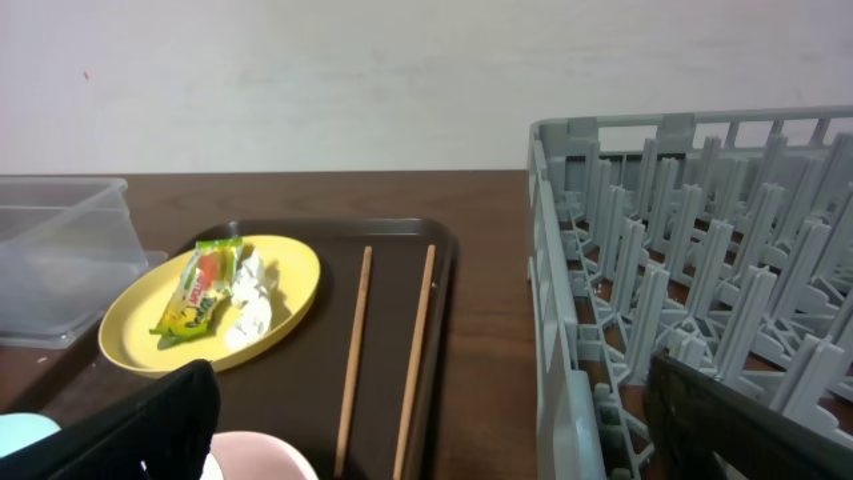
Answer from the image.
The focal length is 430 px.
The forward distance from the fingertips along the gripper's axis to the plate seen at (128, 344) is 8.4 inches.
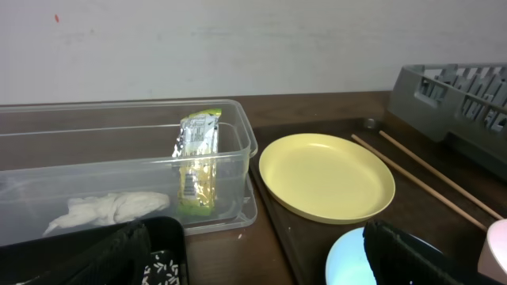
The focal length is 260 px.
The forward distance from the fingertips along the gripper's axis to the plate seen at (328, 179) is 9.3 inches.
